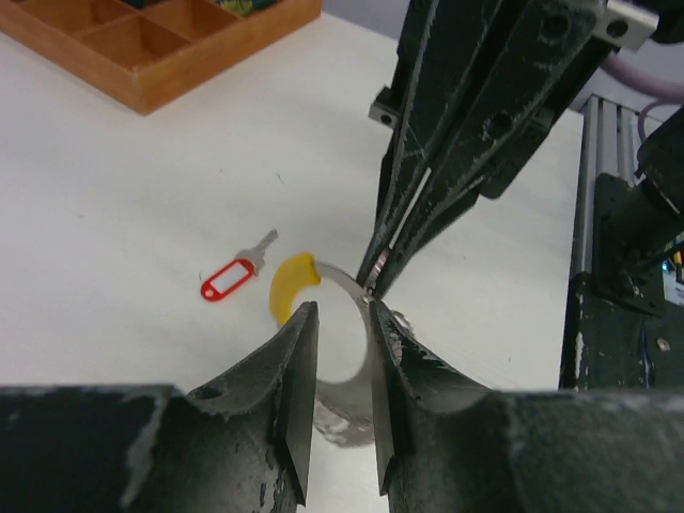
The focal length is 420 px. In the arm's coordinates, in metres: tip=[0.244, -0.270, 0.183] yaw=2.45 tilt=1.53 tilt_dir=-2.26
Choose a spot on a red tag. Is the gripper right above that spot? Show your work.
Red tag: pixel (238, 271)
Going straight down, the gripper lands at: (309, 435)
Error right in the image ≈ -0.066 m
Error up in the image ≈ 0.126 m
Image right, in the arm's axes = (cos(yaw), sin(yaw)) = (cos(2.45), sin(2.45)) = (-0.770, 0.638)
Image up, in the arm's axes = (-sin(yaw), cos(yaw)) = (-0.638, -0.770)
Move = error right * image right + error up * image up = -0.066 * (-0.770, 0.638) + 0.126 * (-0.638, -0.770) = (-0.030, -0.139) m
New position = tip + move = (0.244, -0.270) + (-0.030, -0.139) = (0.214, -0.409) m
Distance to move = sqrt((-0.030)^2 + (-0.139)^2) = 0.142 m
Lined up (within 0.02 m)? 0.142 >= 0.02, so no
